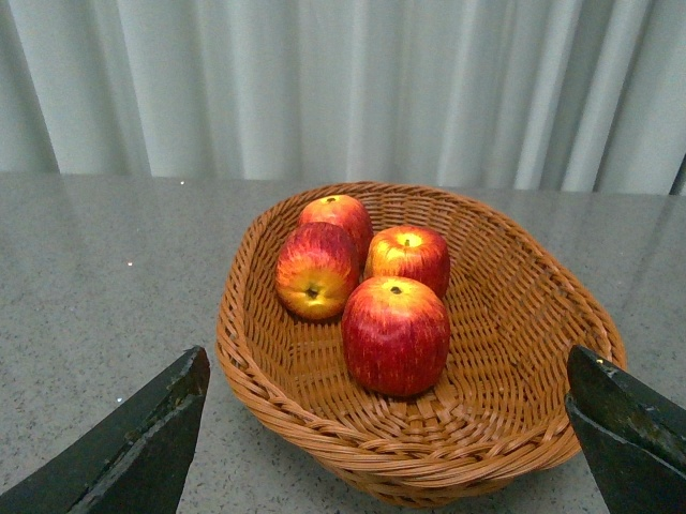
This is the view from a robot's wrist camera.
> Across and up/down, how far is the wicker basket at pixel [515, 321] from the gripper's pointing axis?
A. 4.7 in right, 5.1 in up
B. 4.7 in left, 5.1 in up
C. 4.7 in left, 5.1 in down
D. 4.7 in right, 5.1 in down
D
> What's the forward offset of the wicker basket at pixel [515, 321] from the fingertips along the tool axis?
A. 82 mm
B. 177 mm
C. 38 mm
B
